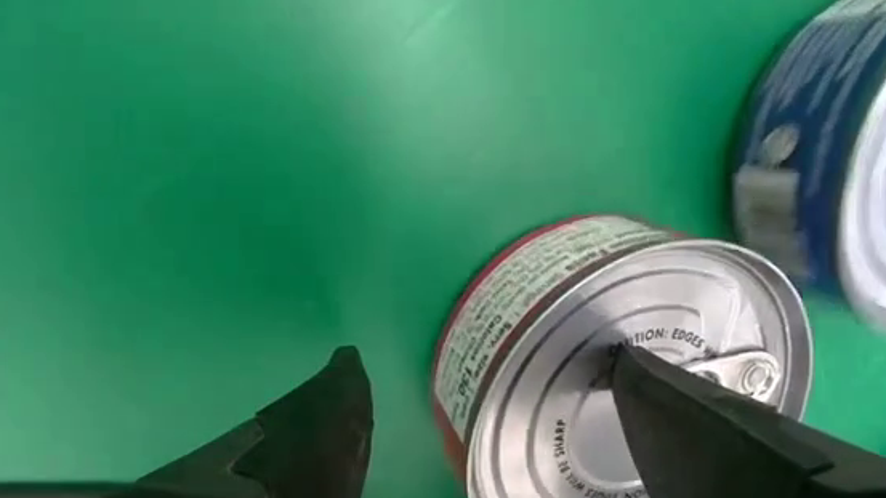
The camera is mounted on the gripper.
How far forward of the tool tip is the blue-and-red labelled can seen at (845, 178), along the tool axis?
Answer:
1.4 centimeters
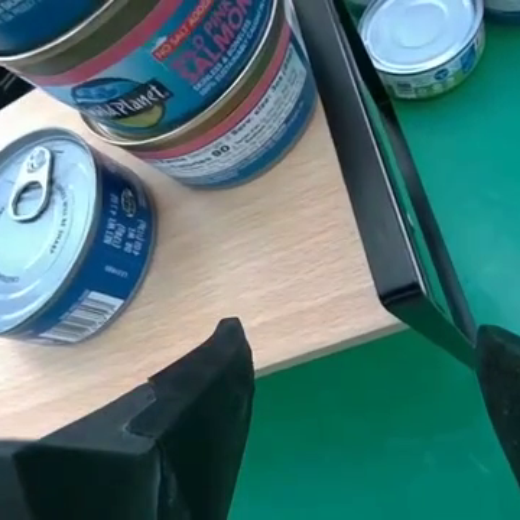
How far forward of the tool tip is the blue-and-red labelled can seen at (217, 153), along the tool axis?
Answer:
6.7 centimeters
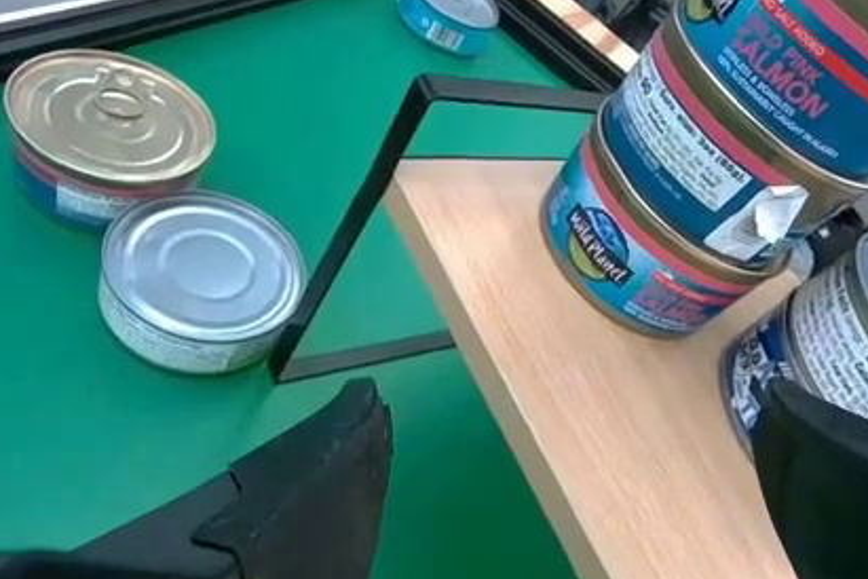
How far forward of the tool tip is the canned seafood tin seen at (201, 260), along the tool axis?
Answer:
20.2 centimeters
